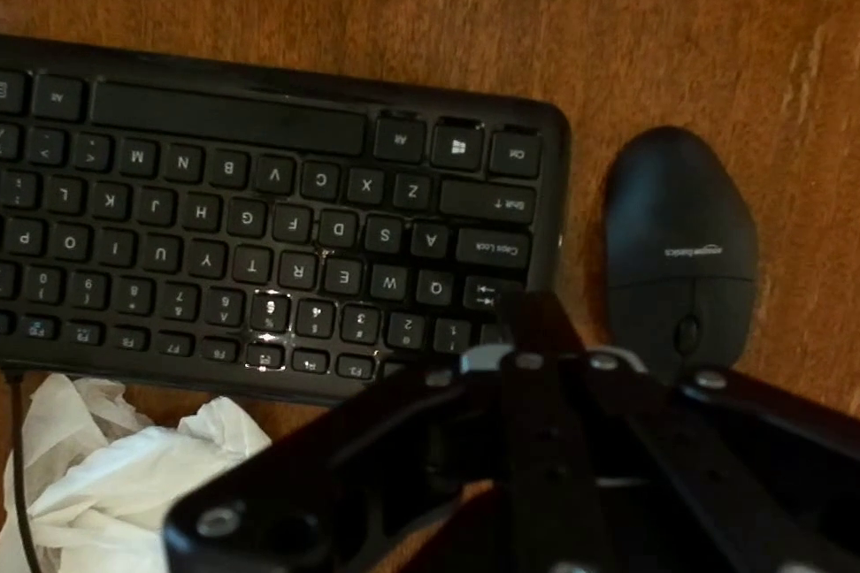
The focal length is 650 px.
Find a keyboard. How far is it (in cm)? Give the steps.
Pixel: (137, 217)
Edge pixels: (169, 384), (206, 61)
Size in the image = sqrt((206 - 169)**2 + (384 - 61)**2) = 325 px
Real size ~ 13.5 cm
Distance = focal length * real size / size in the image = 650 * 13.5 / 325 = 27.0 cm
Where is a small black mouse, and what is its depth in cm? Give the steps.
Pixel: (679, 224)
Edge pixels: (606, 255), (758, 249)
Size in the image = sqrt((758 - 606)**2 + (255 - 249)**2) = 152 px
Real size ~ 5.8 cm
Distance = focal length * real size / size in the image = 650 * 5.8 / 152 = 24.8 cm
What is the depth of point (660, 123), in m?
0.28
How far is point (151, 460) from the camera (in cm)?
27.7
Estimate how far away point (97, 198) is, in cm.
26.6
